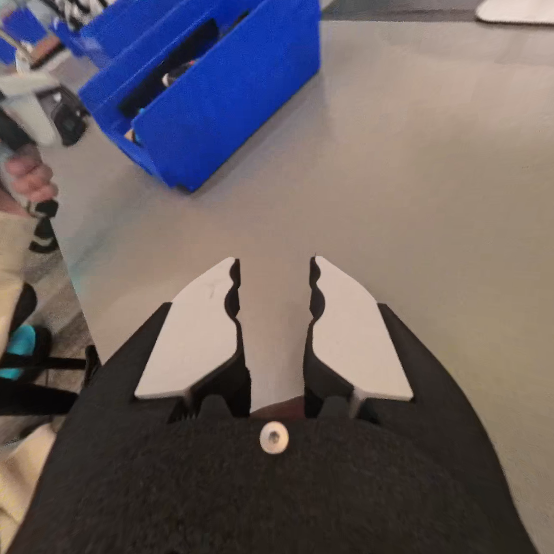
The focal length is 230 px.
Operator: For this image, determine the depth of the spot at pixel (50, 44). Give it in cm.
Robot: 113.0
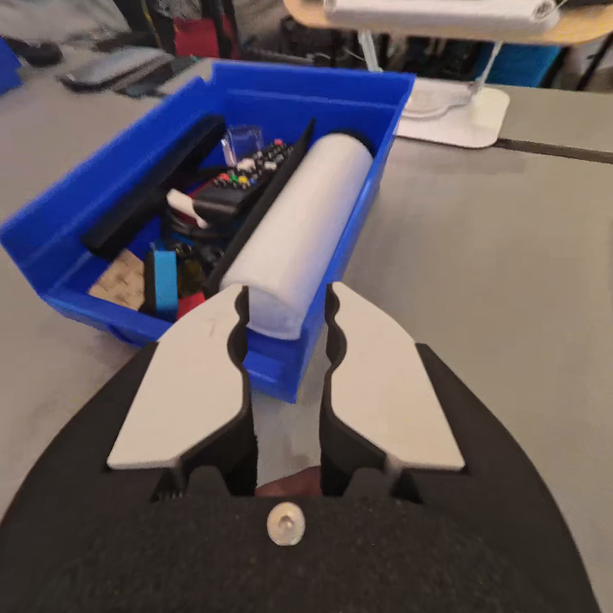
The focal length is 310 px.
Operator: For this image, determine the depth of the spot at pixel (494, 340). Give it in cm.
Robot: 24.6
